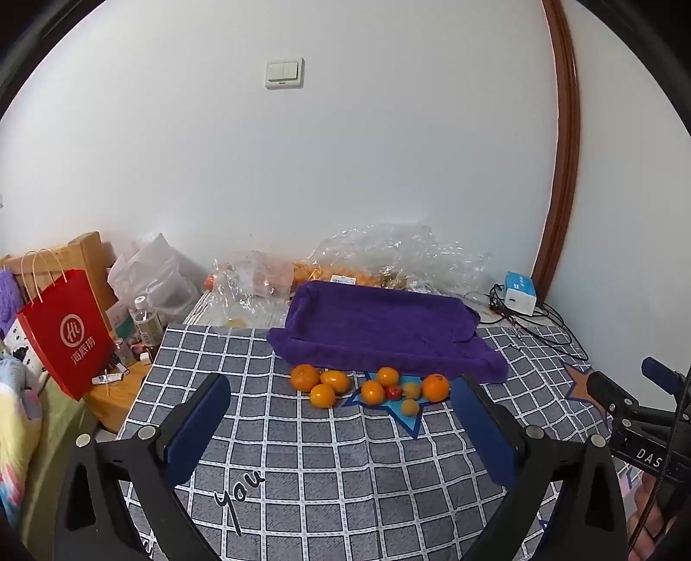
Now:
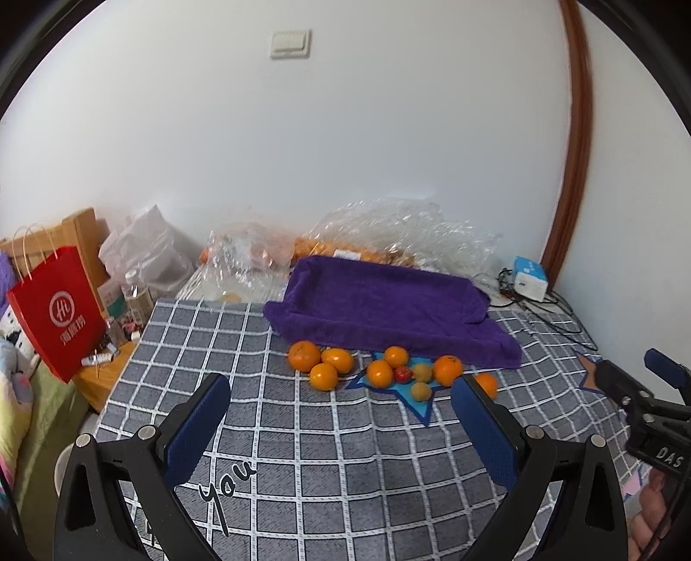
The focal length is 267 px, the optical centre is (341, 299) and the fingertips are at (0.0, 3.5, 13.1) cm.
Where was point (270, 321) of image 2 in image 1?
[273, 346]
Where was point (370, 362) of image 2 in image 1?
[364, 382]
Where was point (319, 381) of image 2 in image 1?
[318, 400]
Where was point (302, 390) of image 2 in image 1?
[303, 408]
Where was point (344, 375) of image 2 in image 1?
[341, 394]
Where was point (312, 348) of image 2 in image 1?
[312, 371]
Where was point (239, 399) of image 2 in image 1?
[248, 417]
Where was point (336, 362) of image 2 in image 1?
[333, 383]
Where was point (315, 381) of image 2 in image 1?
[315, 400]
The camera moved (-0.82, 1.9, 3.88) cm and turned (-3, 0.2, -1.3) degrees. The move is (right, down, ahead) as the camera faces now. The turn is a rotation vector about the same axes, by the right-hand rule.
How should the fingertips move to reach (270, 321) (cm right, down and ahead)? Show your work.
In image 1: (273, 346)
Lens distortion: small
Without the rotation = (273, 346) rotated by (3, -0.2, 1.3) degrees = (272, 330)
Parallax in y = 330 - 321 = 9 px, too small to triangulate
Depth by eye ~ 35.9 cm
Right of the camera ~ -9.8 cm
Down from the camera ~ 3.1 cm
Offset = (right, down, depth) - fingertips = (-9.8, 3.1, 35.9) - (0.0, 3.5, 13.1) = (-9.8, -0.4, 22.8) cm
Would closing now pinch that exact spot? no
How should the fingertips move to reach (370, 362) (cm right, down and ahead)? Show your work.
In image 1: (364, 382)
Lens distortion: small
Without the rotation = (364, 382) rotated by (3, -0.2, 1.3) degrees = (361, 367)
Parallax in x = 361 - 370 = -9 px, too small to triangulate
Depth by eye ~ 32.9 cm
Right of the camera ~ 3.6 cm
Down from the camera ~ 8.0 cm
Offset = (right, down, depth) - fingertips = (3.6, 8.0, 32.9) - (0.0, 3.5, 13.1) = (3.6, 4.5, 19.8) cm
Would closing now pinch that exact spot? no
